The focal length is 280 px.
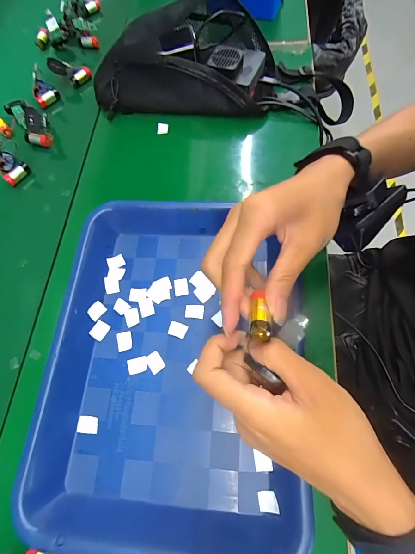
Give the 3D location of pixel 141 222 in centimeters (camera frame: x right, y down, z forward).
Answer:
(-8.4, -6.9, 34.9)

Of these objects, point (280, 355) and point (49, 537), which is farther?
point (49, 537)

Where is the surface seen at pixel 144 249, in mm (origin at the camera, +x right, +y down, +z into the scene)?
(-80, -36, 355)

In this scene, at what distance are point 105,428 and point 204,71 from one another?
0.46m

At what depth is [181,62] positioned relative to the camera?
0.38m

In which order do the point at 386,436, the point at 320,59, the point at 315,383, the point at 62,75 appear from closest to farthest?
the point at 315,383, the point at 386,436, the point at 62,75, the point at 320,59

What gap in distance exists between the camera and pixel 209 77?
15.13 inches

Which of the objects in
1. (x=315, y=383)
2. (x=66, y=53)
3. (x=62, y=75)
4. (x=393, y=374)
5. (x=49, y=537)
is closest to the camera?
(x=315, y=383)

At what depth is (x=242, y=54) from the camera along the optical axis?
0.39 metres

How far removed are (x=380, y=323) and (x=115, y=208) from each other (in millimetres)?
354

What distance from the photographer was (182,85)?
1.297ft

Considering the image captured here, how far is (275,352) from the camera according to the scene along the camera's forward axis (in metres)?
0.18

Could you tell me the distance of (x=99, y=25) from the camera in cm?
58.5

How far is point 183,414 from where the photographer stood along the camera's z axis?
28.0 centimetres

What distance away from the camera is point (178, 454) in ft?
0.88

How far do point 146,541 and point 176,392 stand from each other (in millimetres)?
115

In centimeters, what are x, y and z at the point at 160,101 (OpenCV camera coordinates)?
(-7.3, -26.9, 42.3)

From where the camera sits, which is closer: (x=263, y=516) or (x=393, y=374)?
(x=263, y=516)

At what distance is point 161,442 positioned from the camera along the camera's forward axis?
27.2cm

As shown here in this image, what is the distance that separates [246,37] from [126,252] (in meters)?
0.38

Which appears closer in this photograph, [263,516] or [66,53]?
[263,516]

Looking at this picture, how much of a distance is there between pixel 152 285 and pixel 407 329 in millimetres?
295

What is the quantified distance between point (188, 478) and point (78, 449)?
0.369 feet
